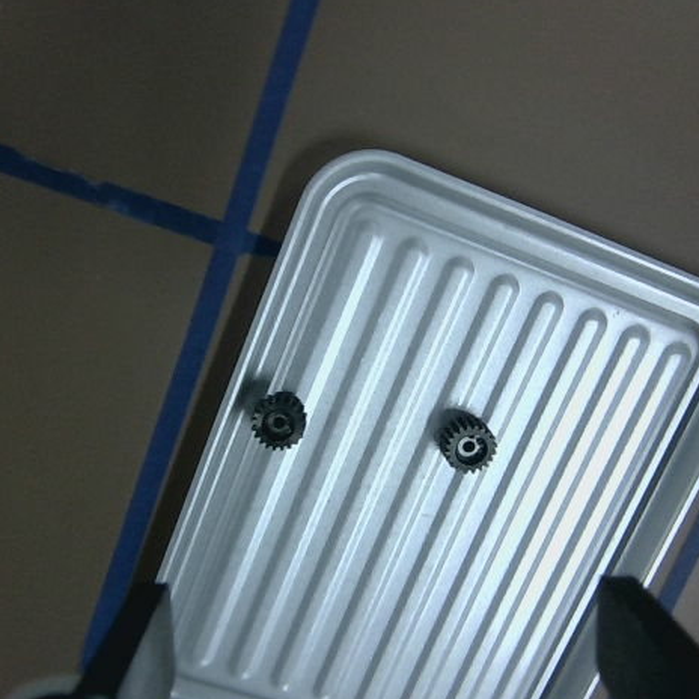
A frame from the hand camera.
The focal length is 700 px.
Q: Relative to the small black bearing gear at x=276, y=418, is the gripper positioned on the left or the right in this image?
[A] left [B] right
A: [B] right
Q: In a straight line, is the metal tray at x=341, y=568 more than 0.06 metres from where the gripper's fingertips are?
[A] No [B] Yes
A: [B] Yes
Q: Would the fingertips undershoot the level of the small black bearing gear were the gripper moved 0.05 metres forward along its axis?
[A] Yes [B] No
A: [A] Yes
